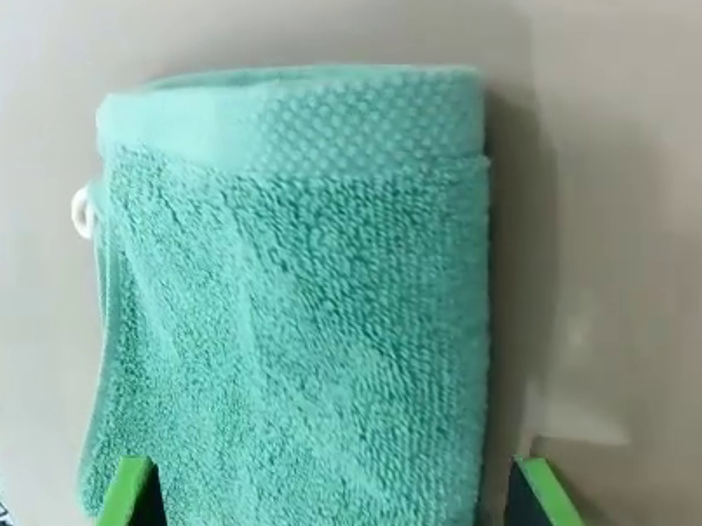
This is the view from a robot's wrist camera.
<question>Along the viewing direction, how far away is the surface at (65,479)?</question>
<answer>43.8 cm</answer>
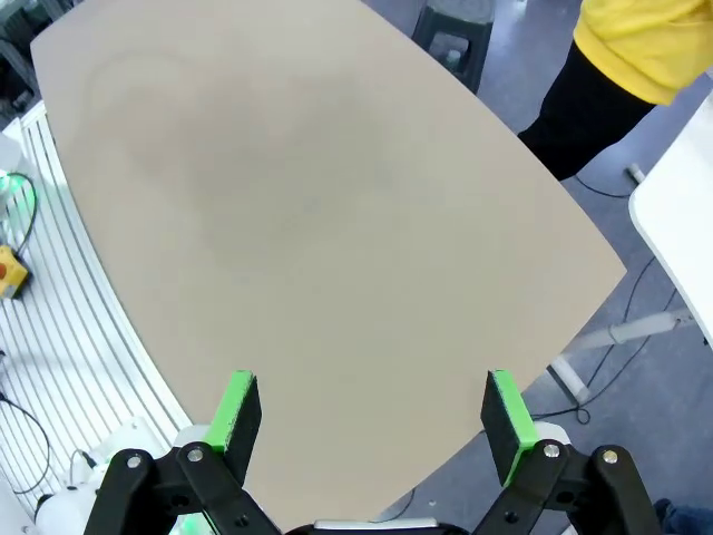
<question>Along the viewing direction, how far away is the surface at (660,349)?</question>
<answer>135.1 cm</answer>
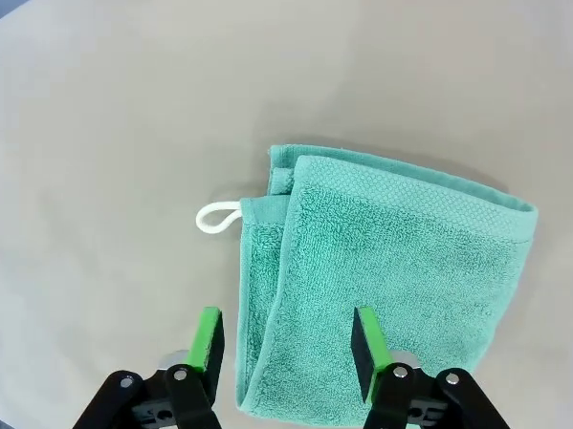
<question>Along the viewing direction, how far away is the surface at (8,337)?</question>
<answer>32.7 cm</answer>
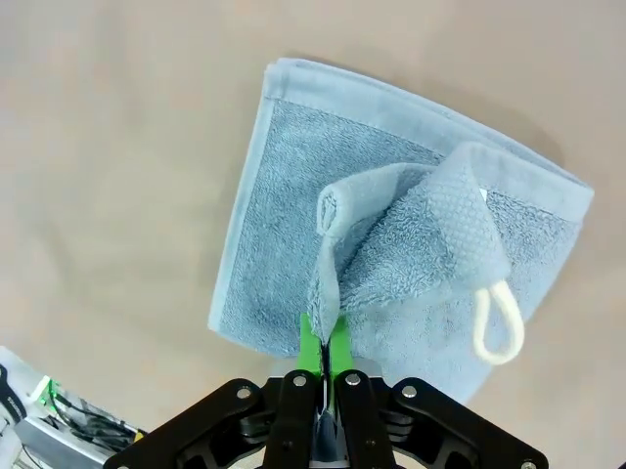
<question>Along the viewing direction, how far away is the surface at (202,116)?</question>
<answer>17.4 cm</answer>
